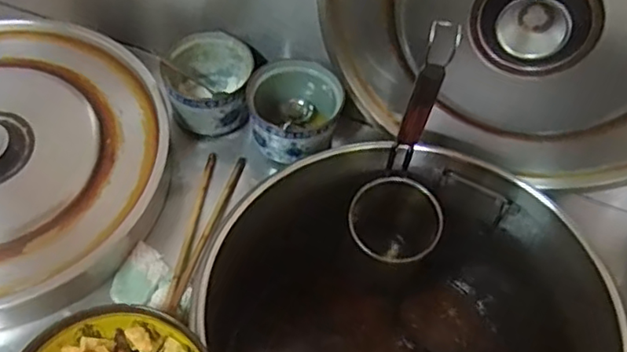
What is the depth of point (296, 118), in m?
0.771
